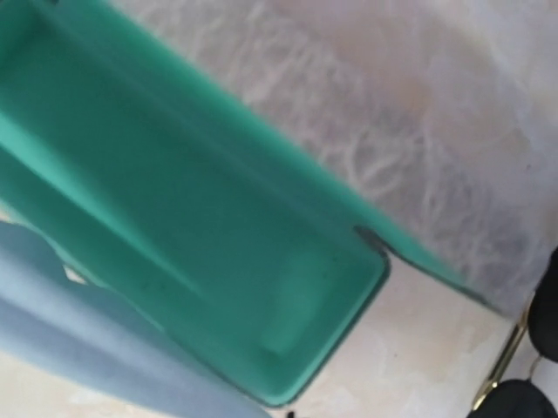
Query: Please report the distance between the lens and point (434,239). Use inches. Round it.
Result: 3 in.
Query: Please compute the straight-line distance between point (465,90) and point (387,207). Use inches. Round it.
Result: 4 in.
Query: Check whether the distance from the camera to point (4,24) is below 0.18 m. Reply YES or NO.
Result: YES.
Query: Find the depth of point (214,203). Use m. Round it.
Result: 0.15 m.
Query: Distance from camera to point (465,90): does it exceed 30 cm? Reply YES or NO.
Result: NO.
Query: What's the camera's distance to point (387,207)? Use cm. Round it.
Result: 8 cm.
